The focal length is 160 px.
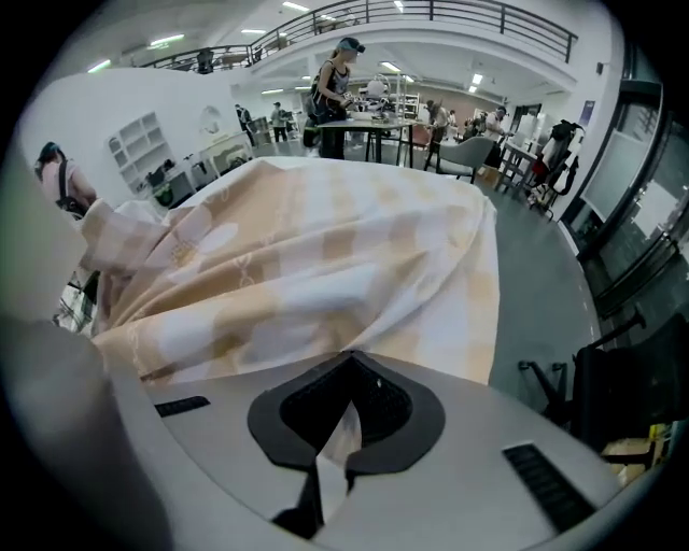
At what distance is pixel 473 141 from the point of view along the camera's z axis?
0.822m

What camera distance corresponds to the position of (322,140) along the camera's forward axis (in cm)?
113.0

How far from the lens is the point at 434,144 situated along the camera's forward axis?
104.8 centimetres

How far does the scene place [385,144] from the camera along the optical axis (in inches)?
122.30

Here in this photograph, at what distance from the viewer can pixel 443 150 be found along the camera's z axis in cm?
102.0

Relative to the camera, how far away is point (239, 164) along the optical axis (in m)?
2.078

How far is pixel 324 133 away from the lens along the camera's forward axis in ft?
3.628

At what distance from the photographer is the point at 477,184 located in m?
1.949
